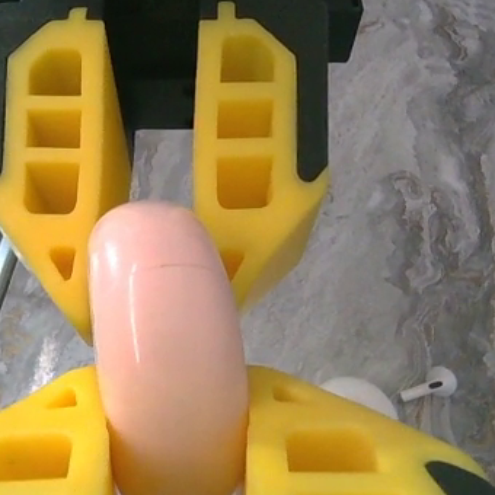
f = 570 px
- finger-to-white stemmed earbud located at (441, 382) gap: 28 centimetres
